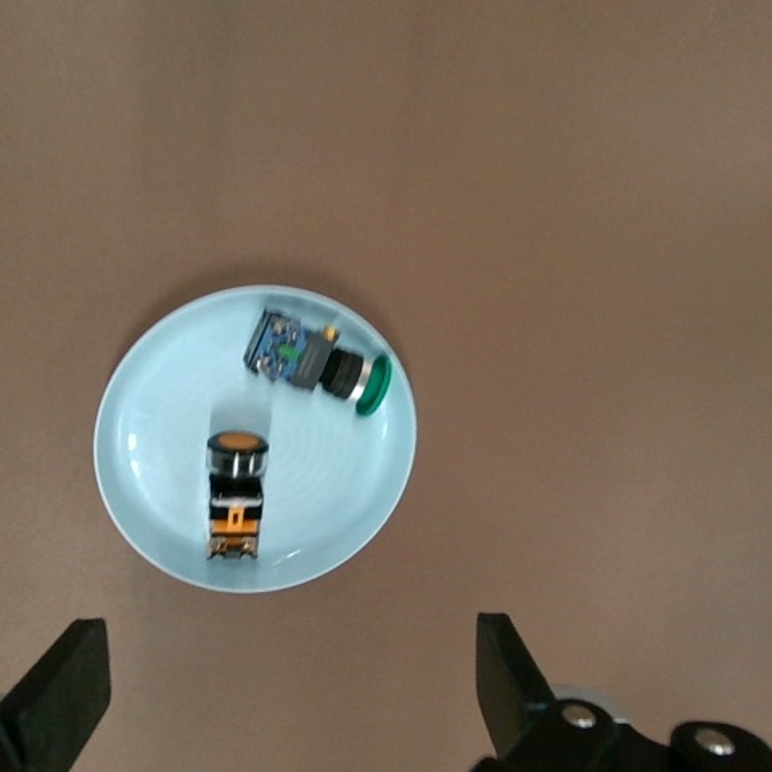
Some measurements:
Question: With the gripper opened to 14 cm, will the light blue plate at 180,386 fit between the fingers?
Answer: No

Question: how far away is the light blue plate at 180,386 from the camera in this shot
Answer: Roughly 13.9 in from the viewpoint.

